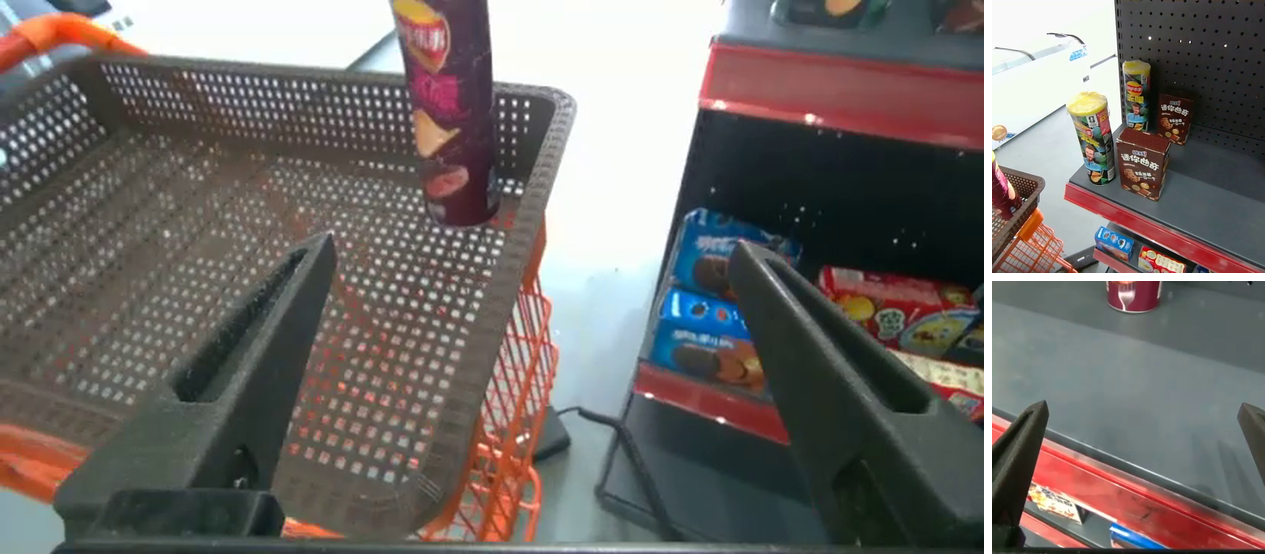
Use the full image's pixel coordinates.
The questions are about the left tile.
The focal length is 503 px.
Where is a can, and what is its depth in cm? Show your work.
Pixel: (451, 114)
Edge pixels: (412, 114), (493, 107)
Apparent span = sqrt((493 - 412)^2 + (114 - 107)^2) = 81 px
Physical span ≈ 5.6 cm
Depth = focal length * physical span / apparent span = 503 * 5.6 / 81 = 34.8 cm
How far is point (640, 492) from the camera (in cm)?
97.9
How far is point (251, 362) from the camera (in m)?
0.09
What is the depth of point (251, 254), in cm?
43.1
